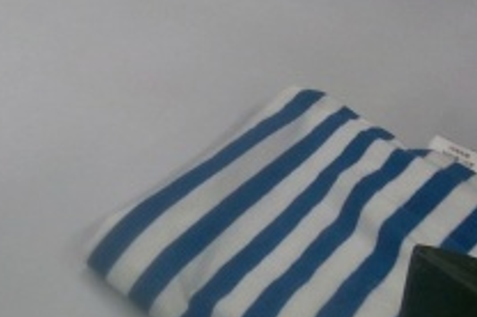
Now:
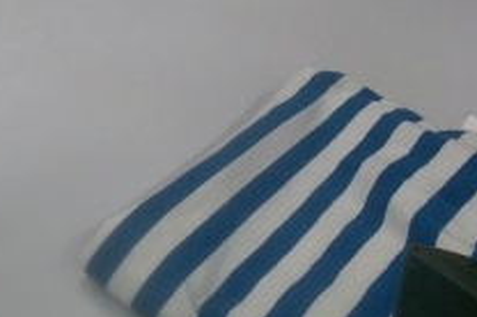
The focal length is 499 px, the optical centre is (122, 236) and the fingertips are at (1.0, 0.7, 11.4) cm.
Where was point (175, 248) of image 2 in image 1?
[170, 245]
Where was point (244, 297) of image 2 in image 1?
[231, 290]
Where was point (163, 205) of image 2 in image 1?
[160, 205]
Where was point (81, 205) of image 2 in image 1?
[82, 203]
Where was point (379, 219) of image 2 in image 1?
[352, 225]
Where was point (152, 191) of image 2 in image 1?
[150, 192]
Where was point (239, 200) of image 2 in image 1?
[228, 204]
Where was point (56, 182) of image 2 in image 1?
[58, 181]
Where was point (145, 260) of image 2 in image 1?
[142, 254]
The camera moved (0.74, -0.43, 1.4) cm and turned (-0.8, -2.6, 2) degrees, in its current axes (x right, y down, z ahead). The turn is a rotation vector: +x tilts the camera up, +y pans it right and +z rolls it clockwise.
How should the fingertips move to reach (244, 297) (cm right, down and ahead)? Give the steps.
In image 1: (231, 290)
Lens distortion: small
Corrected for the turn = (231, 290) rotated by (0.8, 2.6, -2) degrees = (257, 279)
Disparity in y = 279 − 297 = -18 px
Pixels from centre = 279 − 236 = 43 px
Depth = (focal length × move down − pixels from centre × move ahead) / disparity = (499 × (-0.43) − 43 × 1.4) / (-18) = (-214.57 − 60.2) / (-18) = -274.77 / (-18) = 15.3 cm
Right of the camera = (x − centre x) × depth / focal length = (244 − 122) × 15.3 / 499 = 3.7 cm
Down from the camera = (y − centre y) × depth / focal length = (297 − 236) × 15.3 / 499 = 1.9 cm
Offset = (right, down, depth) − fingertips = (3.7, 1.9, 15.3) − (1.0, 0.7, 11.4) = (2.7, 1.2, 3.9) cm
Would the fingertips close on that exact spot? no
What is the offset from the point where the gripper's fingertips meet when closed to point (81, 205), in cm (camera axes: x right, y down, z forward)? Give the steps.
In image 1: (82, 203)
Lens distortion: small
Corrected for the turn = (82, 203) rotated by (0.8, 2.6, -2) degrees = (103, 197)
Disparity in x = 103 − 81 = 22 px
Pixels from centre = 103 − 122 = -19 px
Depth = (focal length × move right − pixels from centre × move ahead) / disparity = (499 × 0.74 − (-19) × 1.4) / 22 = (369.26 − (-26.6)) / 22 = 395.86 / 22 = 18.0 cm
Right of the camera = (x − centre x) × depth / focal length = (81 − 122) × 18.0 / 499 = -1.5 cm
Down from the camera = (y − centre y) × depth / focal length = (205 − 236) × 18.0 / 499 = -1.1 cm
Offset = (right, down, depth) − fingertips = (-1.5, -1.1, 18.0) − (1.0, 0.7, 11.4) = (-2.5, -1.8, 6.6) cm
Would the fingertips close on that exact spot? no
